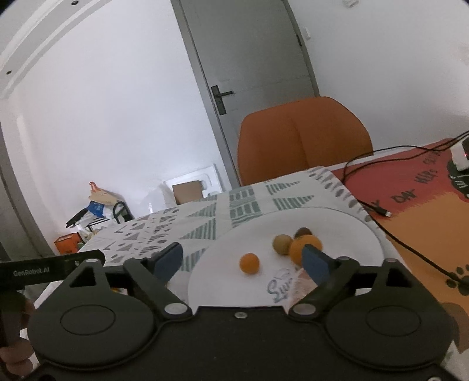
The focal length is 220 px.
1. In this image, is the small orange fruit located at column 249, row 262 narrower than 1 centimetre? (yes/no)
no
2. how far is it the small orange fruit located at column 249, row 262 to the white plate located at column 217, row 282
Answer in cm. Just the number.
4.4
